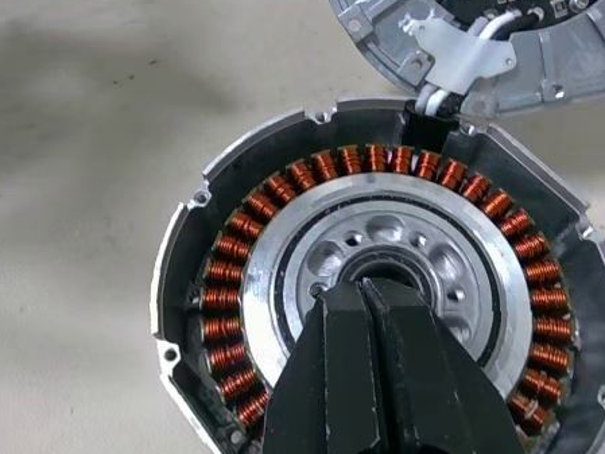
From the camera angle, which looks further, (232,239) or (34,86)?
(34,86)

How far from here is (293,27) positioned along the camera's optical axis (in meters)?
0.17

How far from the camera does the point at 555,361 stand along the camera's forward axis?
0.11 meters

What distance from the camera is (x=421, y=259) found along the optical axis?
0.369 feet

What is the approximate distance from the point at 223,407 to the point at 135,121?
0.09 meters

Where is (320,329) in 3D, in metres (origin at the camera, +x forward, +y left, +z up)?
(0.083, -0.003, -0.016)

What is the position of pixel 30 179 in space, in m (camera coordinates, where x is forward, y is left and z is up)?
(0.146, 0.076, 0.013)

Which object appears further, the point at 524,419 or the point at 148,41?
the point at 148,41

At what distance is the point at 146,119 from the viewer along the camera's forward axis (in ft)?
0.51

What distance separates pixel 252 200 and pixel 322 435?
0.215 feet

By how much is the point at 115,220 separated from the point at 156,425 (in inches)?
2.14

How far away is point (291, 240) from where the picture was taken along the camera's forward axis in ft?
0.38

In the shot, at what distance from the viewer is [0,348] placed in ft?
0.41

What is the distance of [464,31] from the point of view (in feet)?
0.39

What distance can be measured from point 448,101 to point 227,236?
0.06m

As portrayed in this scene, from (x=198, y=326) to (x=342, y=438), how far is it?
0.06 meters

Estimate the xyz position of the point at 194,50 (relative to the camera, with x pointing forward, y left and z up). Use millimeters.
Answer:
(166, 34, 55)

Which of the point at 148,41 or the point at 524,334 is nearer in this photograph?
the point at 524,334

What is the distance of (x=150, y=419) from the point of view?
0.391 feet

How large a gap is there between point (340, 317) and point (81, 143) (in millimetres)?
105

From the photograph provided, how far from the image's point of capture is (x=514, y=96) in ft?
0.40
